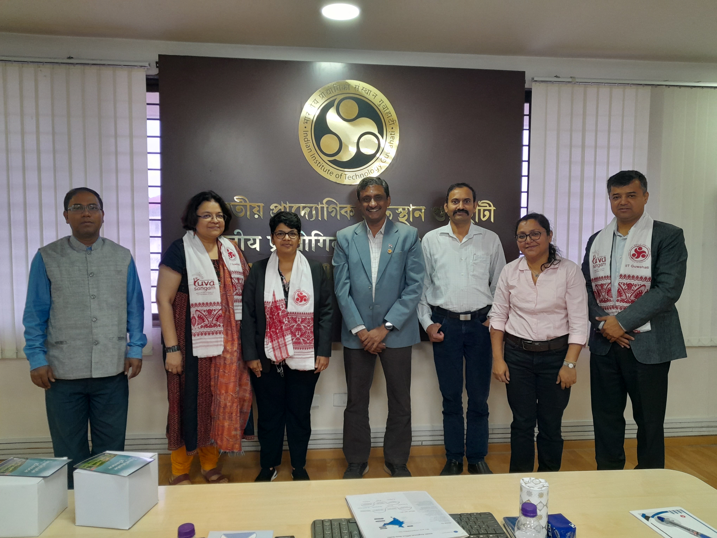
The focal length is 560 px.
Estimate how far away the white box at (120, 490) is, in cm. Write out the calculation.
Endpoints: (74, 490), (157, 490)
Real span: about 20.7 cm
Span in the image = 157 - 74 = 83 px
Depth = focal length * real span / span in the image = 560 * 20.7 / 83 = 139.7 cm
